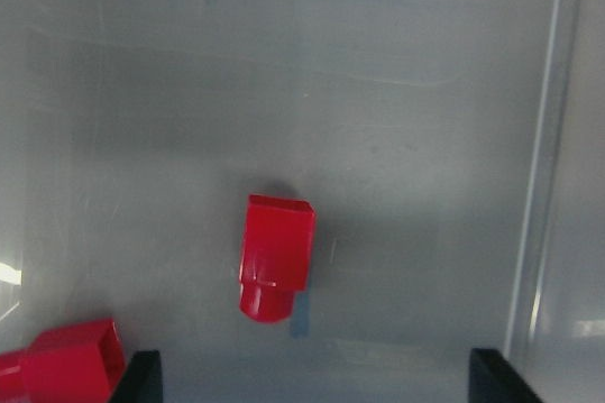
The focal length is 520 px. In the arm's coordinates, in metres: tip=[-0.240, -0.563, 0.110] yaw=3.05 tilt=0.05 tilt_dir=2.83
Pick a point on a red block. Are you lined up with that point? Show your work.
Red block: pixel (278, 225)
Where the gripper would land: (297, 278)
Offset right in the image ≈ -0.008 m
Offset up in the image ≈ 0.024 m
Image right, in the arm's axes = (cos(yaw), sin(yaw)) = (cos(3.05), sin(3.05)) = (-0.996, 0.091)
Image up, in the arm's axes = (-sin(yaw), cos(yaw)) = (-0.091, -0.996)
Move = offset right * image right + offset up * image up = -0.008 * (-0.996, 0.091) + 0.024 * (-0.091, -0.996) = (0.006, -0.025) m
New position = tip + move = (-0.240, -0.563) + (0.006, -0.025) = (-0.234, -0.588) m
Distance to move = sqrt(0.006^2 + (-0.025)^2) = 0.026 m
Lined up (within 0.02 m)? 0.026 >= 0.02, so no
